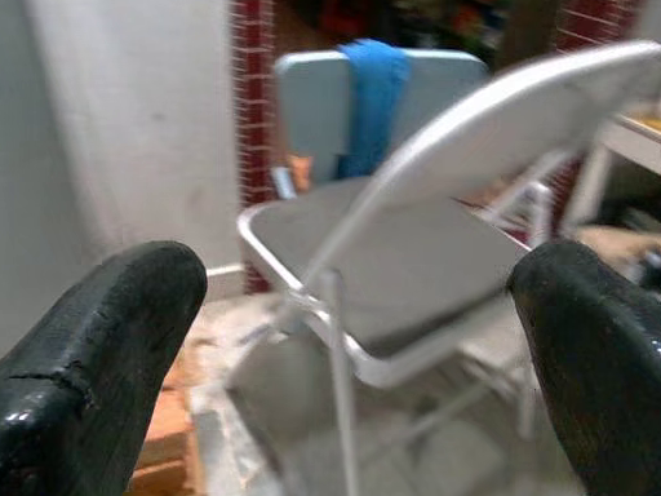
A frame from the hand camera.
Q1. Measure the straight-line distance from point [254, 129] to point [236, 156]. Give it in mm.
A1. 72

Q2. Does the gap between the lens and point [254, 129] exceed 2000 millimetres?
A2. No.

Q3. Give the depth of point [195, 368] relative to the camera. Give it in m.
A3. 1.057

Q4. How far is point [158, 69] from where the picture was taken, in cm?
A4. 92.4

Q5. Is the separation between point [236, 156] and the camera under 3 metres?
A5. Yes.

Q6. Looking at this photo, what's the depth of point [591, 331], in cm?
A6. 7.8

